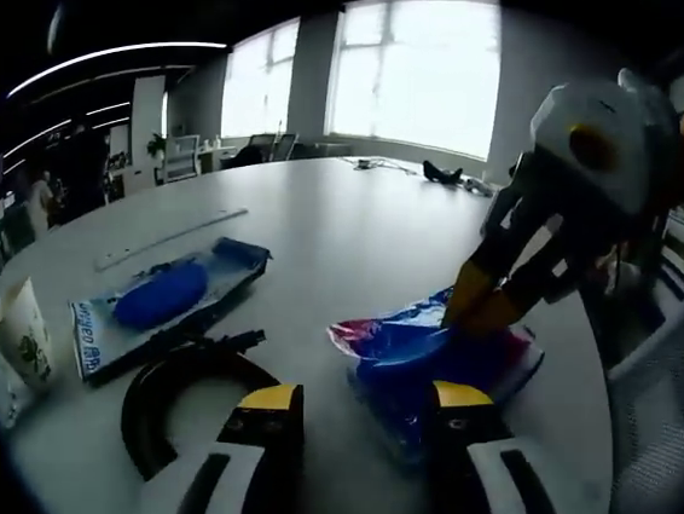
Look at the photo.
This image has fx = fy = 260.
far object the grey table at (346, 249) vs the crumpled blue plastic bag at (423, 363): the grey table
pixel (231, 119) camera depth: 343cm
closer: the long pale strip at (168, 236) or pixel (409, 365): pixel (409, 365)
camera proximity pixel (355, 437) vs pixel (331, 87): pixel (355, 437)
